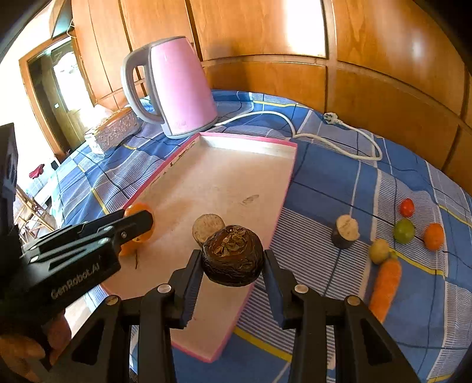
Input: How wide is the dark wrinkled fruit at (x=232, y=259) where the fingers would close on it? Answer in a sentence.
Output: I'd put it at 3.8 cm.
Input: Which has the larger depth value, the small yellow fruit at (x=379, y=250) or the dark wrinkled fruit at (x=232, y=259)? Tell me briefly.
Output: Looks like the small yellow fruit.
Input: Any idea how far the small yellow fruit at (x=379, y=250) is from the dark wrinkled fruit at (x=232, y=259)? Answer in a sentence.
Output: That's roughly 16.9 cm.
